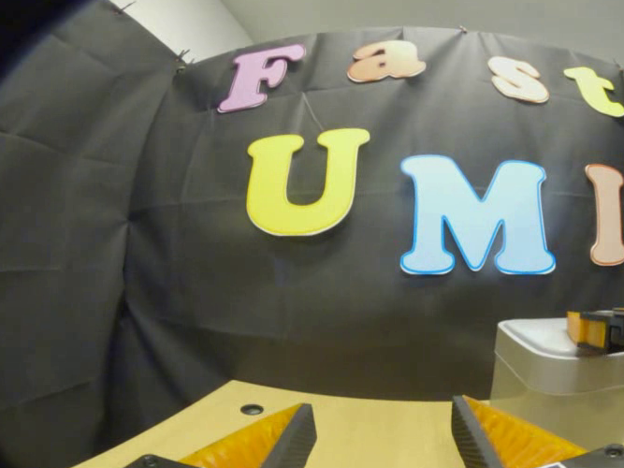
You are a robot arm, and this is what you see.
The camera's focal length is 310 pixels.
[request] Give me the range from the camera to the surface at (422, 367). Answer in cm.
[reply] approximately 63.0 cm
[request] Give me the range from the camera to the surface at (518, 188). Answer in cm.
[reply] approximately 60.8 cm
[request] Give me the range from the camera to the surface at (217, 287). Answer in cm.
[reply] approximately 80.7 cm
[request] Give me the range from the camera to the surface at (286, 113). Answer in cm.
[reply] approximately 88.2 cm
